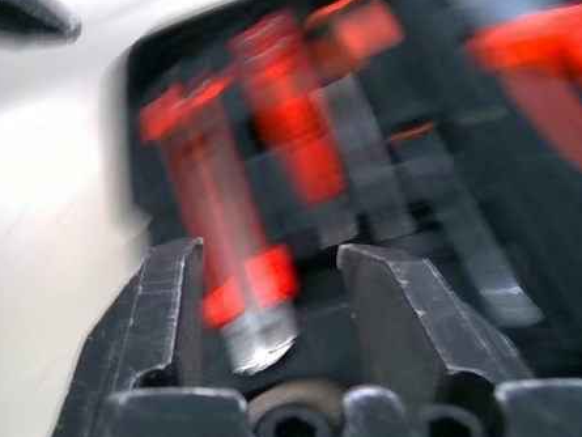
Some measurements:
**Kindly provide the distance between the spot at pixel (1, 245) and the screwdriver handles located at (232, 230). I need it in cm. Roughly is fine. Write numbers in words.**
eleven centimetres

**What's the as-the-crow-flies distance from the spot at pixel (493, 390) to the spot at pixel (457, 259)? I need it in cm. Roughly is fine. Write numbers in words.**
thirteen centimetres

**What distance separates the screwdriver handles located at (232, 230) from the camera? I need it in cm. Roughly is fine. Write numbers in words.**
twenty centimetres

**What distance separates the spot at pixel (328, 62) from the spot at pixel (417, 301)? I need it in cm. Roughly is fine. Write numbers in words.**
eighteen centimetres

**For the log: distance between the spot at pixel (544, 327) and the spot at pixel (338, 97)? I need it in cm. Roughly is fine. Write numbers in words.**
twelve centimetres

